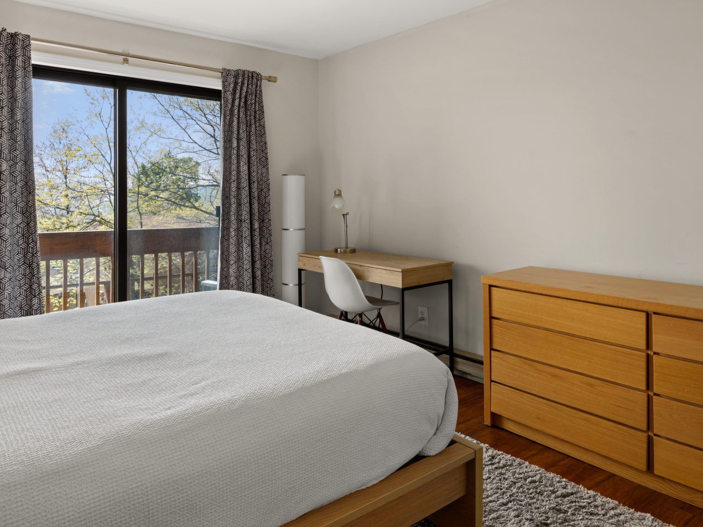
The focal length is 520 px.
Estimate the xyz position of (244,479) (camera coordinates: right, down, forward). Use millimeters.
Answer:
(-254, 507, 1212)

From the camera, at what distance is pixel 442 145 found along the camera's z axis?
364cm

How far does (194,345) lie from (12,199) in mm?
1979

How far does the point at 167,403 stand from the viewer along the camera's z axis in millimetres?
1313

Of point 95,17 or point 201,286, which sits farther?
point 201,286

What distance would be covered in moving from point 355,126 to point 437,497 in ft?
10.5

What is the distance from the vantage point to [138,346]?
1.79 metres

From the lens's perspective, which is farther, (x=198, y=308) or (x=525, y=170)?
(x=525, y=170)

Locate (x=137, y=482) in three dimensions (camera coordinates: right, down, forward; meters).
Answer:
(-0.45, 0.46, 1.07)

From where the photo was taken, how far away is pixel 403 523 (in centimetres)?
159

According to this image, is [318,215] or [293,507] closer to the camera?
[293,507]

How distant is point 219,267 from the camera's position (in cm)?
396

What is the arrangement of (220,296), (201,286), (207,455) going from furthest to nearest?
(201,286), (220,296), (207,455)

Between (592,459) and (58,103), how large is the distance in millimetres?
3645

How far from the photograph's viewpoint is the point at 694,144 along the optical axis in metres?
2.56

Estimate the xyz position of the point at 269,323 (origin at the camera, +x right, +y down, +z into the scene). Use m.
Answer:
(-0.34, 0.24, 2.10)

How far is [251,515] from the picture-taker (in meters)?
1.22

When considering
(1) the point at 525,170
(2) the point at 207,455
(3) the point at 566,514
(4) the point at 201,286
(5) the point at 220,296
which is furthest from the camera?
(4) the point at 201,286

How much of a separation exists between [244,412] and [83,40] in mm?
3055

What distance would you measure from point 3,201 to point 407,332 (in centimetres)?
281

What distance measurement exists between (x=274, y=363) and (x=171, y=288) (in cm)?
255

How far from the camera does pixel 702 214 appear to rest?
2.56 metres

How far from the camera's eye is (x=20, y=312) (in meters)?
3.02
